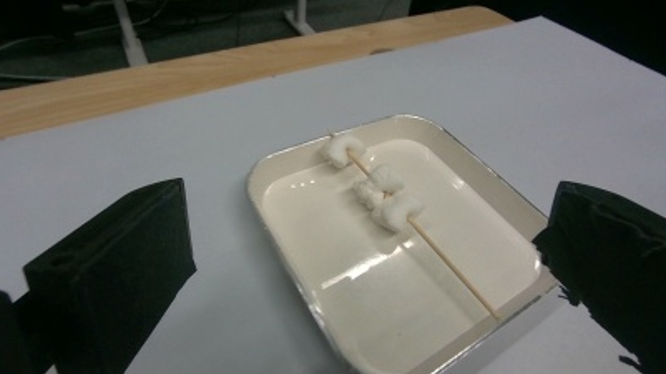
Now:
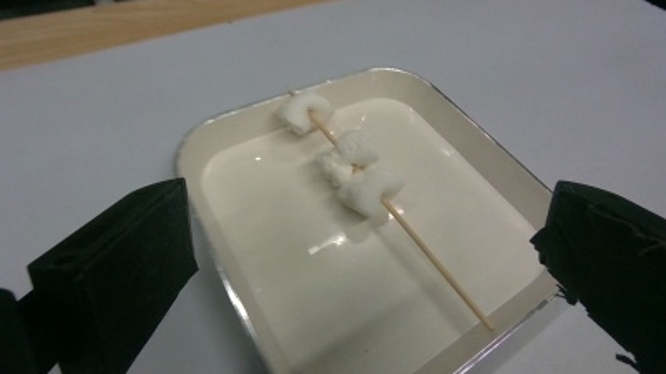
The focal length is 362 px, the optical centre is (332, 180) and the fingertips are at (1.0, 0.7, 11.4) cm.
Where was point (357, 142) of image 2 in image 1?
[388, 173]
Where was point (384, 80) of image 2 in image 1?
[405, 125]
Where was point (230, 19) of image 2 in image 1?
[272, 73]
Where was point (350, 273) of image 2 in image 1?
[384, 276]
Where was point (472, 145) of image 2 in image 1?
[478, 177]
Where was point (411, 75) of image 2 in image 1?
[426, 121]
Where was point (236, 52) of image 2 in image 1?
[281, 101]
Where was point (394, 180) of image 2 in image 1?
[417, 203]
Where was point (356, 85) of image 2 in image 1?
[382, 129]
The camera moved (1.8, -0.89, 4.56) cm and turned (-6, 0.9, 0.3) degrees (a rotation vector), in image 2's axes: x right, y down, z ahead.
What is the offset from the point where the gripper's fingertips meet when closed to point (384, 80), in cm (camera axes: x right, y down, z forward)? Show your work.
Same point in image 1: (405, 125)
Lens distortion: small
Corrected for the turn = (405, 125) rotated by (6, -0.9, -0.3) degrees = (400, 85)
Parallax in x = 400 - 384 = 16 px
Pixels from centre = 400 - 332 = 68 px
Depth = (focal length * move right - pixels from centre * move ahead) / parallax = (362 * 1.8 - 68 * 4.56) / 16 = (651.6 - 310.08) / 16 = 341.52 / 16 = 21.3 cm
Right of the camera = (x - centre x) * depth / focal length = (384 - 332) * 21.3 / 362 = 3.1 cm
Down from the camera = (y - centre y) * depth / focal length = (80 - 180) * 21.3 / 362 = -5.9 cm
From the fingertips = (right, down, depth) - fingertips = (3.1, -5.9, 21.3) - (1.0, 0.7, 11.4) = (2.1, -6.6, 9.9) cm
Between the fingers? no
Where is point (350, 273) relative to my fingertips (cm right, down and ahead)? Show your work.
Same point in image 1: (384, 276)
Lens distortion: small
Corrected for the turn = (384, 276) rotated by (6, -0.9, -0.3) degrees = (378, 236)
Parallax in y = 236 - 273 = -37 px
Pixels from centre = 236 - 180 = 56 px
Depth = (focal length * move down - pixels from centre * move ahead) / parallax = (362 * (-0.89) - 56 * 4.56) / (-37) = (-322.18 - 255.36) / (-37) = -577.54 / (-37) = 15.6 cm
Right of the camera = (x - centre x) * depth / focal length = (350 - 332) * 15.6 / 362 = 0.8 cm
Down from the camera = (y - centre y) * depth / focal length = (273 - 180) * 15.6 / 362 = 4.0 cm
From the fingertips = (right, down, depth) - fingertips = (0.8, 4.0, 15.6) - (1.0, 0.7, 11.4) = (-0.2, 3.3, 4.2) cm
Between the fingers? no
